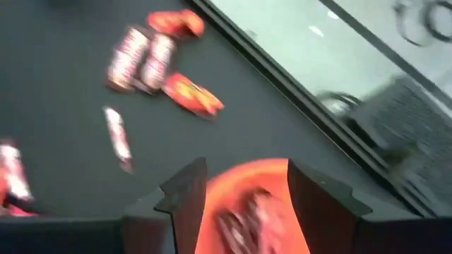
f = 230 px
Does the TCP fall short of the orange bucket at (246, 188) after 2 inches along its heading?
Answer:
yes
